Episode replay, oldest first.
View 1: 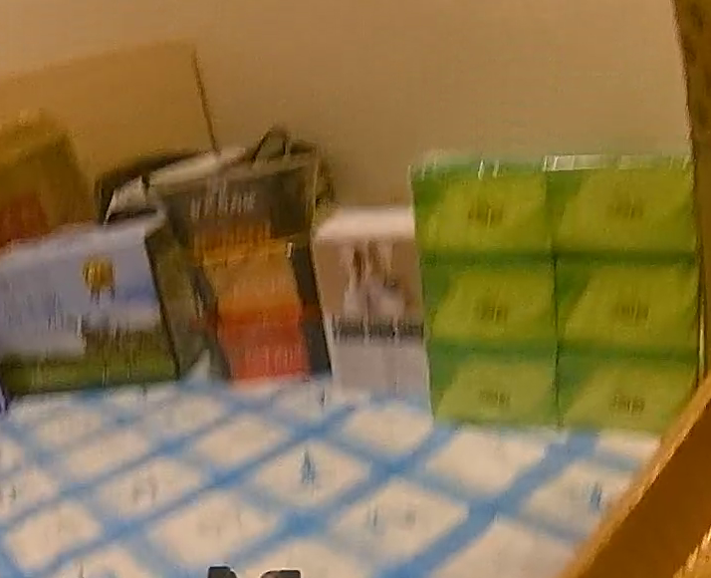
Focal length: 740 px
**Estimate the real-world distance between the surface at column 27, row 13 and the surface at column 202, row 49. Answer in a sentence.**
The straight-line distance between the surface at column 27, row 13 and the surface at column 202, row 49 is 0.49 meters.

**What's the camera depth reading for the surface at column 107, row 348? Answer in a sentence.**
Along the camera's viewing axis, the surface at column 107, row 348 is 0.93 meters out.

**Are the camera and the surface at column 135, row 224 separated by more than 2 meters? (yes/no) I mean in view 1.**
No.

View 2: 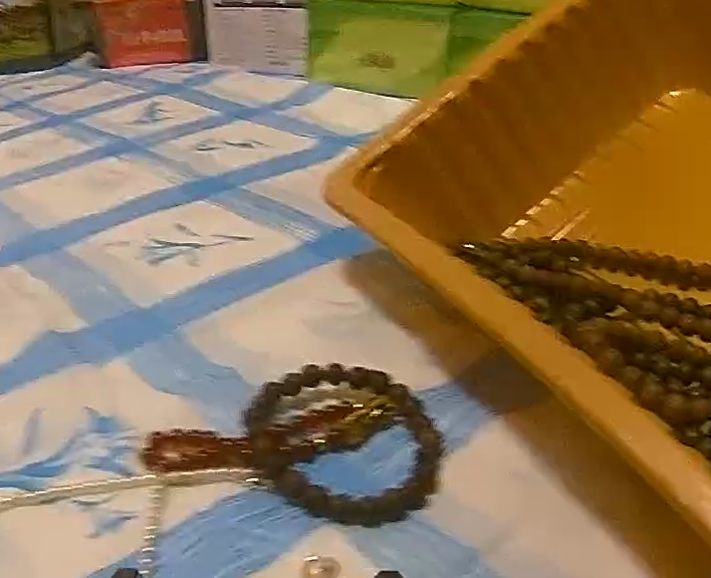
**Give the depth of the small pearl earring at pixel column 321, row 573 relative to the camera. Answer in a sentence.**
Relative to the camera, the small pearl earring at pixel column 321, row 573 sits at a depth of 0.18 meters.

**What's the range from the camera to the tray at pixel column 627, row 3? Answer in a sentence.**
The depth of the tray at pixel column 627, row 3 is 0.33 meters.

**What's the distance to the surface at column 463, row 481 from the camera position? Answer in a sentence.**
The estimated depth of the surface at column 463, row 481 from the camera is 0.21 meters.

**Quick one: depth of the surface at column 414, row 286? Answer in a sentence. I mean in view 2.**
Along the camera's viewing axis, the surface at column 414, row 286 is 0.31 meters out.

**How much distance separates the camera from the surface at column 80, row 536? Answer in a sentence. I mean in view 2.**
The surface at column 80, row 536 has a depth from the camera of 0.19 meters.

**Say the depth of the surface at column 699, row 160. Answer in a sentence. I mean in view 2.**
The picture puts the surface at column 699, row 160 at a depth of 0.31 meters.

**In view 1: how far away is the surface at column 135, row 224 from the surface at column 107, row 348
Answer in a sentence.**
Between the surface at column 107, row 348 and the surface at column 135, row 224, the distance is 0.17 meters.

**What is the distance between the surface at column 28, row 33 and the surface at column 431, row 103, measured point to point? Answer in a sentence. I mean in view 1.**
distance from the surface at column 28, row 33 to the surface at column 431, row 103 is roughly 1.02 meters

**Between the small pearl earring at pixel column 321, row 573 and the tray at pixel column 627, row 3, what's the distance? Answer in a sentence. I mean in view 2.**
The real-world distance between the small pearl earring at pixel column 321, row 573 and the tray at pixel column 627, row 3 is approximately 0.29 meters.

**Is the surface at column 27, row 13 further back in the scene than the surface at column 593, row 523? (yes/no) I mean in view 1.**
Yes.

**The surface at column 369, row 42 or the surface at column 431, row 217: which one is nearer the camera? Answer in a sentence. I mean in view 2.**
Depth-wise, of the surface at column 369, row 42 and the surface at column 431, row 217, the nearer is the surface at column 431, row 217.

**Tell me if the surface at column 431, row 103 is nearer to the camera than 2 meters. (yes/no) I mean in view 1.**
Yes.

